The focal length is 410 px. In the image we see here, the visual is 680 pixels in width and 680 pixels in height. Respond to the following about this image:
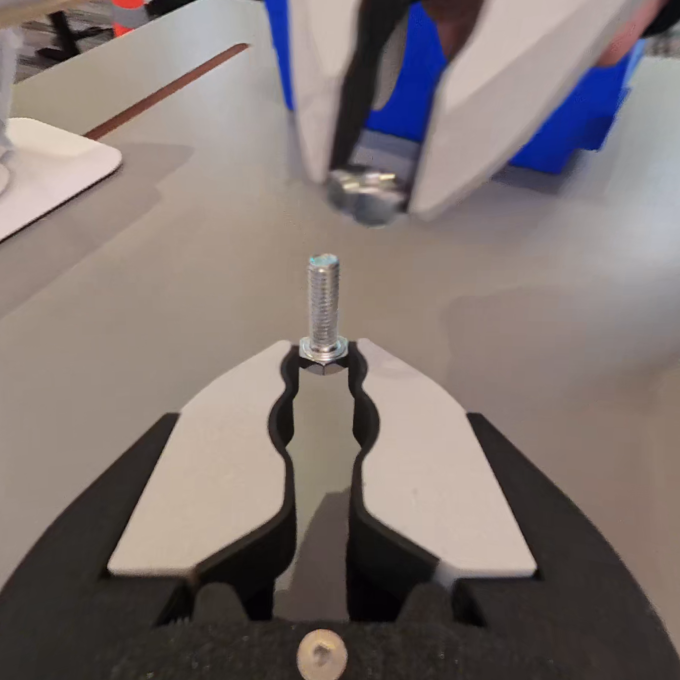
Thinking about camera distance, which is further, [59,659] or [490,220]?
[490,220]

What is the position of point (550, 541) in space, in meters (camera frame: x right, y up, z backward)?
(0.034, -0.033, -0.065)

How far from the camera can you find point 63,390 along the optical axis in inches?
8.50

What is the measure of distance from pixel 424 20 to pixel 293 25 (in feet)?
0.916

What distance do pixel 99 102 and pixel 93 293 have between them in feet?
0.968

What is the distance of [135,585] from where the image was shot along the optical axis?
0.057 m

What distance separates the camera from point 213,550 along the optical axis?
0.202ft

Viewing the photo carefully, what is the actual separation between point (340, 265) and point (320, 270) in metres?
0.169

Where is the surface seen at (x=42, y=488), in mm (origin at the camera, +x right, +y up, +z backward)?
(-140, -70, -181)

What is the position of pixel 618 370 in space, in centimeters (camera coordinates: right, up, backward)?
(15.3, -1.8, -22.8)

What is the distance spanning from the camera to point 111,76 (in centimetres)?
48.1

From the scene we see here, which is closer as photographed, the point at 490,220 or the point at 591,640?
the point at 591,640

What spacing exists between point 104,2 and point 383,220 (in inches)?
165.95

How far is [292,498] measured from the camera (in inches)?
2.87

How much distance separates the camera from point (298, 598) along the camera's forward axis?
0.155 metres

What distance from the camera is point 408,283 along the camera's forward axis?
0.890 ft

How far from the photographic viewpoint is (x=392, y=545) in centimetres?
6.5

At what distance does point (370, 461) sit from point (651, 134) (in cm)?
46.7

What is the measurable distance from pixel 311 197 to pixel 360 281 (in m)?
0.101

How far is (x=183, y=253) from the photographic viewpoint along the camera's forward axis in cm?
28.9
